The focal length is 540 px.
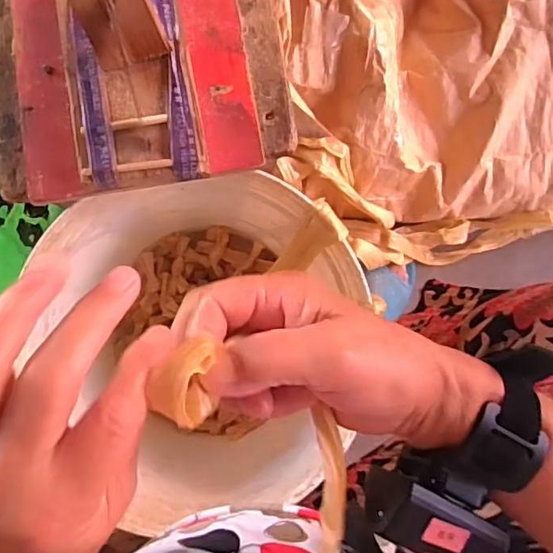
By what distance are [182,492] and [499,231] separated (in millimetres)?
597

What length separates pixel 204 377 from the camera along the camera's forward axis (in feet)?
0.78

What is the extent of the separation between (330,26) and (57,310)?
466 millimetres

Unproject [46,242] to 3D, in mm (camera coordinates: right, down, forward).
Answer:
(-192, -31, 443)

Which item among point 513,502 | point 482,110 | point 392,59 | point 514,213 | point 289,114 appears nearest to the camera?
point 513,502

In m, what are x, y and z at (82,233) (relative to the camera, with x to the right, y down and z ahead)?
(-0.179, -0.042, 0.491)

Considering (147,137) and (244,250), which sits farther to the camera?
(244,250)

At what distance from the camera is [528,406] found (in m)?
0.28

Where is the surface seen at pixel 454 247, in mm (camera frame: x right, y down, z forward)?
(269, -50, 829)

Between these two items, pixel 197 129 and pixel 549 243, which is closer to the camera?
pixel 197 129

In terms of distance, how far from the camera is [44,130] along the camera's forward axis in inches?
14.62

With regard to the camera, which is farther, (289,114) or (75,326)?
(289,114)

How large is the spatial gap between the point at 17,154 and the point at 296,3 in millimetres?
423

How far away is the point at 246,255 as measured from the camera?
2.427 feet

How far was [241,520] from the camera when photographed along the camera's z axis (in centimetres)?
40.1

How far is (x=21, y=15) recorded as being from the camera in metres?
0.37

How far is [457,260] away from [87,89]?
25.26 inches

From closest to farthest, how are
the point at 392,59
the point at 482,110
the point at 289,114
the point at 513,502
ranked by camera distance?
1. the point at 513,502
2. the point at 289,114
3. the point at 392,59
4. the point at 482,110

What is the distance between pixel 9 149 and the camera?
380mm

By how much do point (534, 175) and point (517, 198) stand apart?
0.04 m

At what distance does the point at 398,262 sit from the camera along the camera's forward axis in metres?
0.79

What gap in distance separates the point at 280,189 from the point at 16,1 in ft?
0.83

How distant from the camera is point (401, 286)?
0.81 metres
